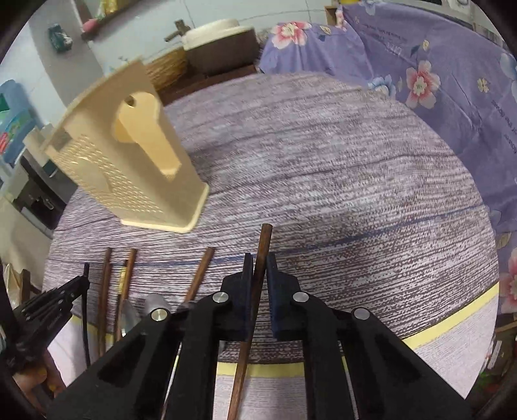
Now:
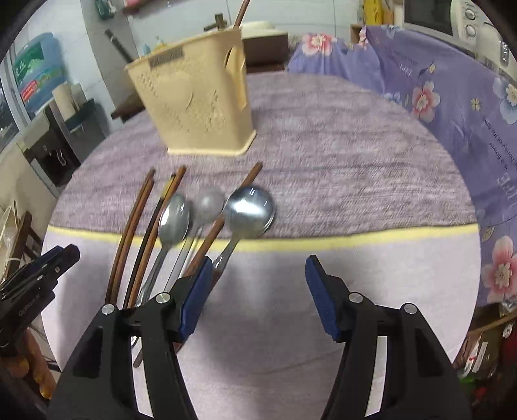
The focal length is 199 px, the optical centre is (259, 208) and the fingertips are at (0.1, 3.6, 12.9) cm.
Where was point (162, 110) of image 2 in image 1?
[92, 188]
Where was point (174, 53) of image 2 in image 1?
[63, 135]
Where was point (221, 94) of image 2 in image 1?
[130, 176]
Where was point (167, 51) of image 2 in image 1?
[57, 134]
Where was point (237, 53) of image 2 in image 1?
[147, 99]
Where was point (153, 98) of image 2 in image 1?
[77, 178]
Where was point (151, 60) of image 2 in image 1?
[53, 143]
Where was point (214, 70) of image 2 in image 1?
[106, 149]
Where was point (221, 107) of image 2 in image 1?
[140, 189]
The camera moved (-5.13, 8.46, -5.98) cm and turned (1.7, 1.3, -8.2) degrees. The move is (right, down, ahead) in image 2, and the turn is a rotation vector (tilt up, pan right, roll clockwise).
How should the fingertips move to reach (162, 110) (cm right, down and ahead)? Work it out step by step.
Same point in image 1: (92, 188)
Lens distortion: too large to triangulate
Depth ≈ 21.1 cm
Right of the camera ≈ -12.4 cm
Down from the camera ≈ -12.6 cm
Offset = (right, down, depth) - fingertips = (-12.4, -12.6, 21.1) - (0.1, 3.6, 12.9) = (-12.5, -16.2, 8.2) cm
Between the fingers? no
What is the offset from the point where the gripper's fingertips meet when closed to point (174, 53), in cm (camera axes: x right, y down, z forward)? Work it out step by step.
Same point in image 1: (63, 135)
Lens distortion: too large to triangulate
Depth ≈ 14.1 cm
Right of the camera ≈ -8.5 cm
Down from the camera ≈ -15.6 cm
Offset = (right, down, depth) - fingertips = (-8.5, -15.6, 14.1) - (0.1, 3.6, 12.9) = (-8.6, -19.2, 1.2) cm
Between the fingers? no
